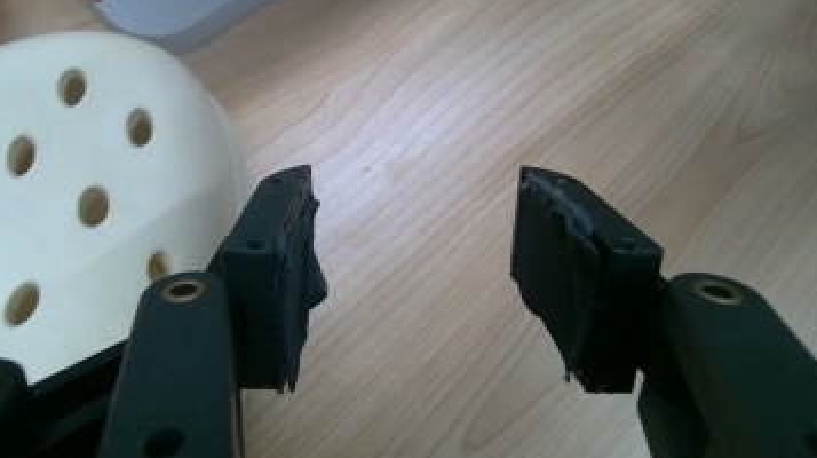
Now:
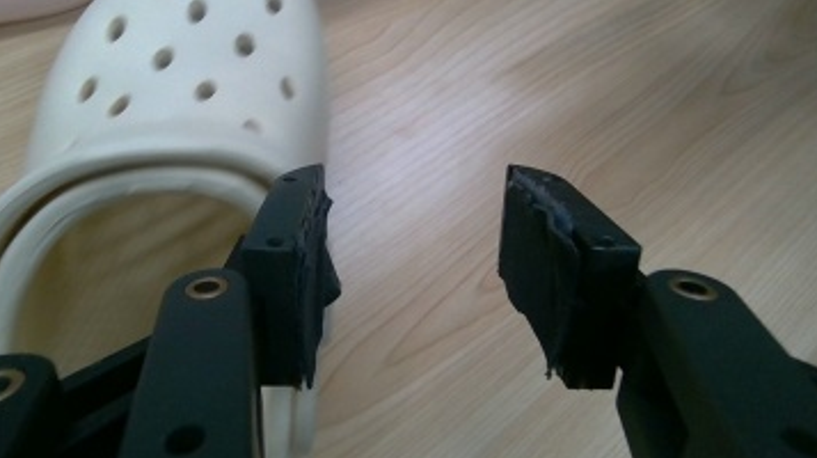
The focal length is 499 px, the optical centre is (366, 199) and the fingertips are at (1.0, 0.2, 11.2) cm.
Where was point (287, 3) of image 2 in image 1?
[160, 127]
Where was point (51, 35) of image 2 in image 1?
out of view
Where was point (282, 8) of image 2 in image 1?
[153, 135]
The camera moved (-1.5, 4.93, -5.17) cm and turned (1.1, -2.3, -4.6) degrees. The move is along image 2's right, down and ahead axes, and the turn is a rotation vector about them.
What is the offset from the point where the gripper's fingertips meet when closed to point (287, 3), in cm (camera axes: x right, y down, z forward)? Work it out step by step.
Match in image 1: (160, 127)
Lens distortion: small
With the camera's turn undone = (160, 127) rotated by (-1.1, 2.3, 4.6) degrees = (189, 123)
Parallax in y = 123 - 3 = 120 px
Pixels from centre = 123 - 199 = -76 px
Depth = (focal length × move down - pixels from centre × move ahead) / parallax = (499 × 4.93 - (-76) × (-5.17)) / 120 = (2460.07 - 392.92) / 120 = 2067.15 / 120 = 17.2 cm
Right of the camera = (x - centre x) × depth / focal length = (287 - 366) × 17.2 / 499 = -2.7 cm
Down from the camera = (y - centre y) × depth / focal length = (3 - 199) × 17.2 / 499 = -6.8 cm
From the fingertips = (right, down, depth) - fingertips = (-2.7, -6.8, 17.2) - (1.0, 0.2, 11.2) = (-3.7, -7.0, 6.0) cm
Between the fingers? no
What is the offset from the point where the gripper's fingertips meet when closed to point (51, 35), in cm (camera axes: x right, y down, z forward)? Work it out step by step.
Match in image 1: out of view, so can't triangulate
Estimated depth ≈ 22.5 cm
Right of the camera ≈ -14.4 cm
Down from the camera ≈ -7.5 cm
From the fingertips = (right, down, depth) - fingertips = (-14.4, -7.5, 22.5) - (1.0, 0.2, 11.2) = (-15.4, -7.7, 11.3) cm
Between the fingers? no
